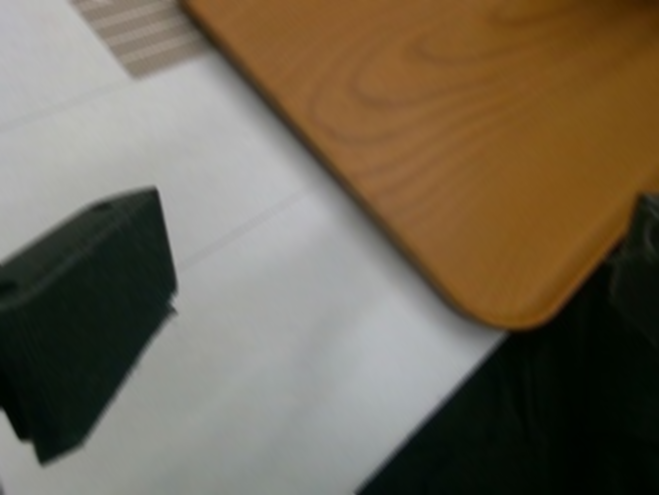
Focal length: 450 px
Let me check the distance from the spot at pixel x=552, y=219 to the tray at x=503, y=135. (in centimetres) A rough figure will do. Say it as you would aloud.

Five centimetres.

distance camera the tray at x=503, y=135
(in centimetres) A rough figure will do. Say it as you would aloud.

Twenty-four centimetres.

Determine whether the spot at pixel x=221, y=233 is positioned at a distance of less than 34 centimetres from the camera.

Yes.

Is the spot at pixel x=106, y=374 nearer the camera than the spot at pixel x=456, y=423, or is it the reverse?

The spot at pixel x=106, y=374.

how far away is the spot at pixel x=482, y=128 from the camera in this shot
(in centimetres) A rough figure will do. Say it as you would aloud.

Twenty-four centimetres.

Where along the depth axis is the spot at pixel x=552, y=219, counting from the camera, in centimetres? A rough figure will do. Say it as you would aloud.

Twenty-two centimetres.

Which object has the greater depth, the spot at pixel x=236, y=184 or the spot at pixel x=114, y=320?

The spot at pixel x=236, y=184.

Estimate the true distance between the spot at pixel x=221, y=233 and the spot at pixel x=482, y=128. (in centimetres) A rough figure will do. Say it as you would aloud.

Fifteen centimetres.

